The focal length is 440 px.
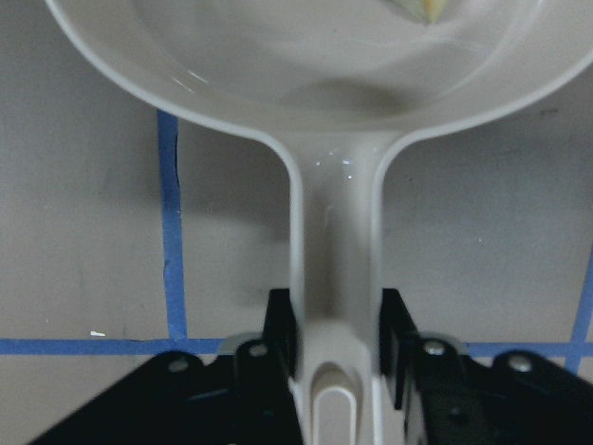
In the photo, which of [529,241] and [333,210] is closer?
[333,210]

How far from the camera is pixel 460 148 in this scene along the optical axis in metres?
0.232

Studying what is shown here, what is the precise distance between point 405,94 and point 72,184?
0.168m

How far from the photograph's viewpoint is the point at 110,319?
0.237m

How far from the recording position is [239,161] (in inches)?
8.92

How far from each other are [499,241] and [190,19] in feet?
0.630

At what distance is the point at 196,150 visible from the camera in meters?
0.224

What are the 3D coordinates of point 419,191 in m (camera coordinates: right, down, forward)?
(0.066, -0.017, 0.234)

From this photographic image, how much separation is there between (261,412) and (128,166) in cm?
17.3

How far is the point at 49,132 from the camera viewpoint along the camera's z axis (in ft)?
0.718

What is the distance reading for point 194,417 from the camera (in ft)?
0.321

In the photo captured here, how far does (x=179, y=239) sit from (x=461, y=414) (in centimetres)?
17.8

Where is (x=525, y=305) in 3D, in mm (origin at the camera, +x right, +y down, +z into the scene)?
(130, 48, 249)

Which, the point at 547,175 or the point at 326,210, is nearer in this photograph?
the point at 326,210

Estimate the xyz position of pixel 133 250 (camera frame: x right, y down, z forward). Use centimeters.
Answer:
(-8.6, 1.5, 23.2)

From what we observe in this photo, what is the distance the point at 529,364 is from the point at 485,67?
4.95 inches

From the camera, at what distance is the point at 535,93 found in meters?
0.145

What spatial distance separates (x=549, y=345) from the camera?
25.4cm

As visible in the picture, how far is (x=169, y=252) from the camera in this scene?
0.233m

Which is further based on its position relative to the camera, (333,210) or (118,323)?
(118,323)

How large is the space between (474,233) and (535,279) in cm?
4.6
